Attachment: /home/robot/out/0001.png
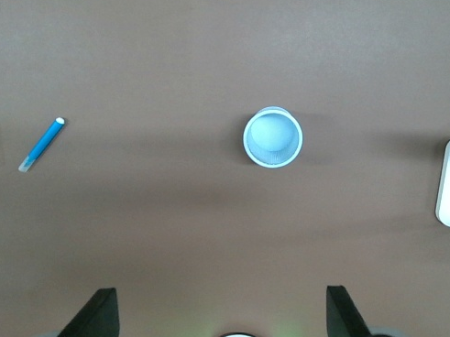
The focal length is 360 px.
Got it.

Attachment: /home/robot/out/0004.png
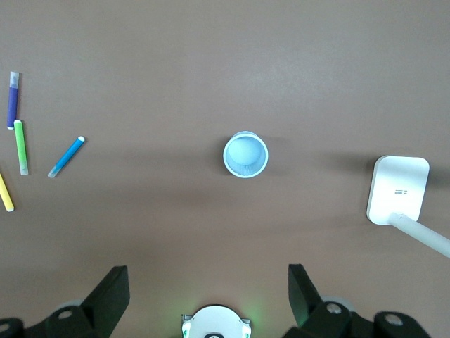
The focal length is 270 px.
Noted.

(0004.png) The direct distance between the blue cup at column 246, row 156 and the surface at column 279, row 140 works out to 0.087 metres.
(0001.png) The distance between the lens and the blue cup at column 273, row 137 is 0.627 metres.
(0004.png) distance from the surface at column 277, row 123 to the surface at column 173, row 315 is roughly 0.589 metres
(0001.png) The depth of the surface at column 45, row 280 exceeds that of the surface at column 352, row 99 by 0.156 metres.
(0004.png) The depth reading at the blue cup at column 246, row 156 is 0.638 metres.
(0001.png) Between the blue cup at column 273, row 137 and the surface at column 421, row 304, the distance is 0.452 metres.
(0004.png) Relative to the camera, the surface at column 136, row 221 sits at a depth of 0.690 metres.
